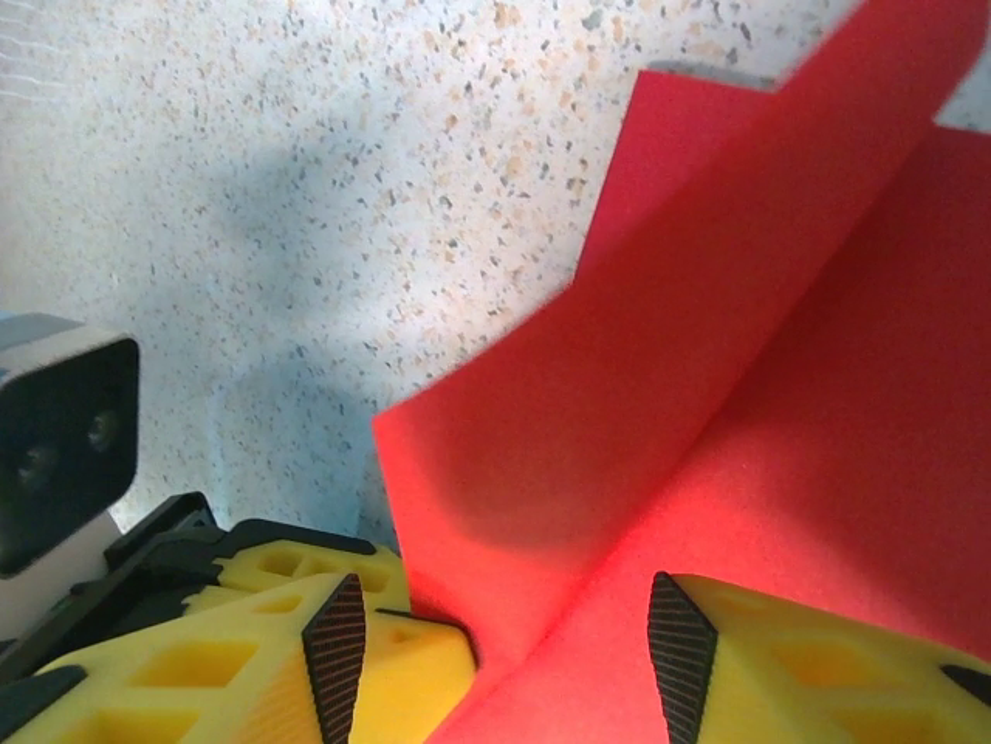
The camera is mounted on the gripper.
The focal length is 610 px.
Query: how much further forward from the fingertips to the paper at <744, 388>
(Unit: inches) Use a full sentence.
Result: The forward distance from the fingertips along the approach axis to the paper at <744, 388> is 1.1 inches.
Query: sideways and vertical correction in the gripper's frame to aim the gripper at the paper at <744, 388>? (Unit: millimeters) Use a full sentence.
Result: The in-plane displacement from the gripper axis to the paper at <744, 388> amounts to 42 millimeters to the right and 23 millimeters up.
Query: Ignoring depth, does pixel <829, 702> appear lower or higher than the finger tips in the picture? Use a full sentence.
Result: In the picture, pixel <829, 702> appears lower than the finger tips.
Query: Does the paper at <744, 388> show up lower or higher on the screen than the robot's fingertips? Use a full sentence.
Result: In the frame, the paper at <744, 388> appears higher than the robot's fingertips.
